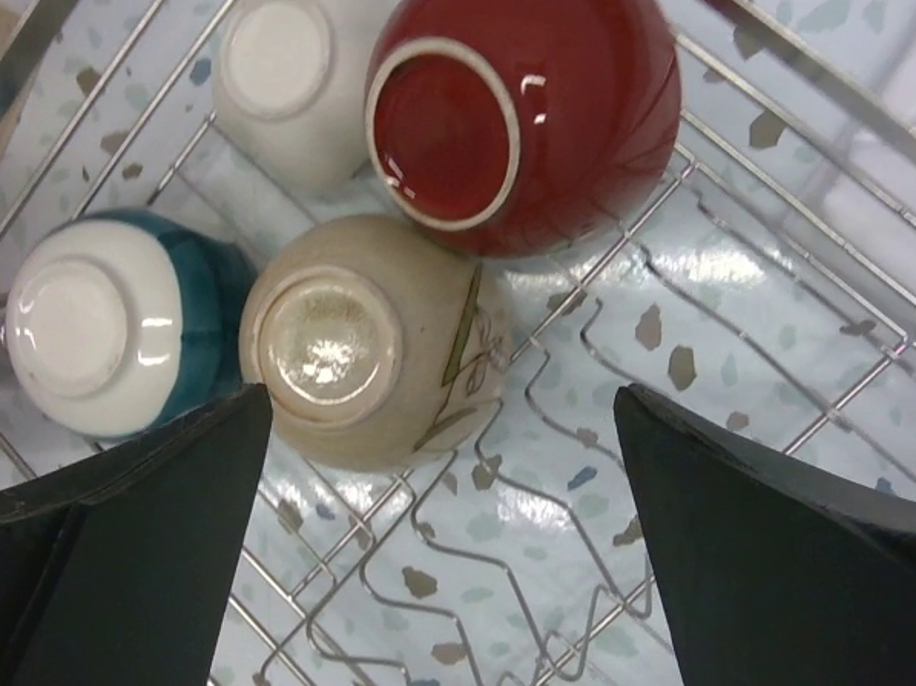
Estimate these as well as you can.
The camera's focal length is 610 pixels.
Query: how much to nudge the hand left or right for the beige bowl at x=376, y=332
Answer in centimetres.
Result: Best guess: 2 centimeters to the left.
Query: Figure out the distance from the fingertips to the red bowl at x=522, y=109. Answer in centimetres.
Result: I estimate 9 centimeters.
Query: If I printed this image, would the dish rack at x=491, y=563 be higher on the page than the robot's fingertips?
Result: No.
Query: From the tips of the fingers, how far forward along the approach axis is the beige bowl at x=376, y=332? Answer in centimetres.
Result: It's 5 centimeters.
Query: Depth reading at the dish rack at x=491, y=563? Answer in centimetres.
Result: About 30 centimeters from the camera.
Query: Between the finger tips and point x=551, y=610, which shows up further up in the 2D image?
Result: In the 2D image, the finger tips appear further up.
